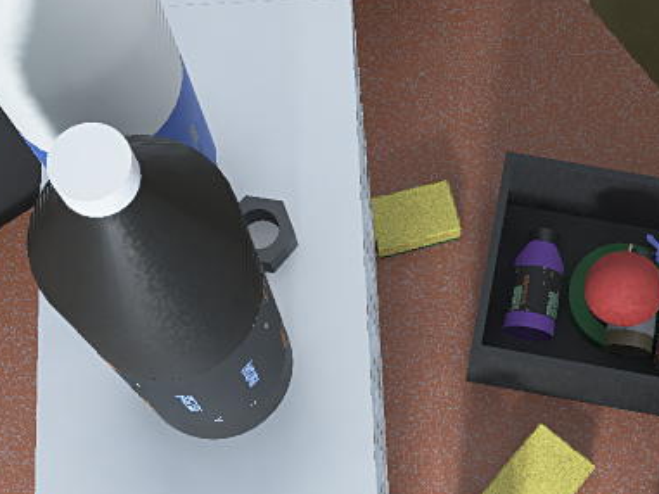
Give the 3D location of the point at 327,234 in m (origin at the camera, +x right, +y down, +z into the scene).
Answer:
(-0.001, -0.008, 0.789)

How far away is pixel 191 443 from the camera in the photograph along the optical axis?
2.474 ft

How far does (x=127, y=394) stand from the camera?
76.6cm

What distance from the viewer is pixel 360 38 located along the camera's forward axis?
1.428 meters

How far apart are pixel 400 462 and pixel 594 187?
327 millimetres

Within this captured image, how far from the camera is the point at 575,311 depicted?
1.290 metres

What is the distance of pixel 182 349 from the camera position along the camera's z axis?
1.850 feet

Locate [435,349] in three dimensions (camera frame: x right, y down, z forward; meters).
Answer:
(0.105, 0.103, 1.315)

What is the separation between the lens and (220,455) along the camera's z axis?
2.464ft

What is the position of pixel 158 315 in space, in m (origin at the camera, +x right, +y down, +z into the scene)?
(-0.067, 0.027, 0.527)

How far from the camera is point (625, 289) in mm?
1176

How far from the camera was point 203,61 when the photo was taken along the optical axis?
0.829 m

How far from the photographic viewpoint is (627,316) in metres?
1.186
